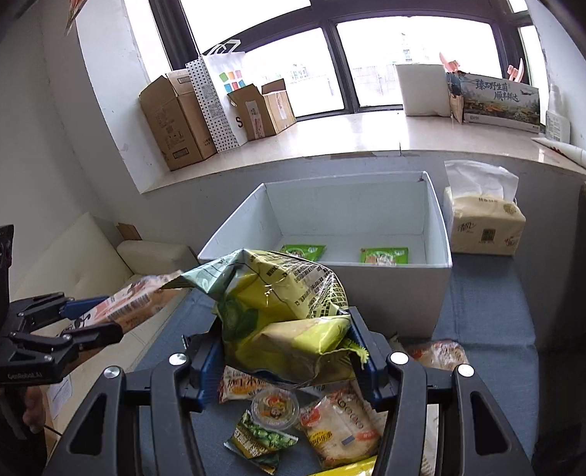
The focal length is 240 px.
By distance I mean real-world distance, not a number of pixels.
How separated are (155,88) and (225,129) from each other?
34.5cm

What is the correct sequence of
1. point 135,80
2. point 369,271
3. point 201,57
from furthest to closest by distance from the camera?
point 135,80 > point 201,57 > point 369,271

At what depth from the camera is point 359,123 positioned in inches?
25.33

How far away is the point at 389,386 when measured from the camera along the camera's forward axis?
0.202 ft

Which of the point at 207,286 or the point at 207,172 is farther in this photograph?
the point at 207,172

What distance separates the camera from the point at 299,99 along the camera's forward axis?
923mm

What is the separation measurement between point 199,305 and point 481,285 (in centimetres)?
45.9

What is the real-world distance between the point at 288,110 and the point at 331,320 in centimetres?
97.7

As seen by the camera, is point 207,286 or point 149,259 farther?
point 149,259

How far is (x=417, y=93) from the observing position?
1.851 ft

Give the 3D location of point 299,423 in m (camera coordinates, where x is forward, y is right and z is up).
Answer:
(0.185, 0.008, -0.186)

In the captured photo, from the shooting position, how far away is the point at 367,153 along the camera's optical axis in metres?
0.420

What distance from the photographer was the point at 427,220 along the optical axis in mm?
320

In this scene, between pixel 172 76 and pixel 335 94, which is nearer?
pixel 172 76

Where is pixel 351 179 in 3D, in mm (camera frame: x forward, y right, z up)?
(365, 93, 94)

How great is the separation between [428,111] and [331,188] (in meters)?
0.525

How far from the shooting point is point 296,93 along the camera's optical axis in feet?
2.980

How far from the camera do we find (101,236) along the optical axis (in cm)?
99.2

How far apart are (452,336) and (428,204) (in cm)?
18.6

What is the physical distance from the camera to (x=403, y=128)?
1.675ft

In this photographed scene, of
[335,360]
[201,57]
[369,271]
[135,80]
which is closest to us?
[335,360]

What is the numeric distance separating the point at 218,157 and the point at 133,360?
78.1cm

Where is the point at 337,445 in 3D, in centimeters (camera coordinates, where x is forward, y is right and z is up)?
(15.3, 4.3, -19.0)
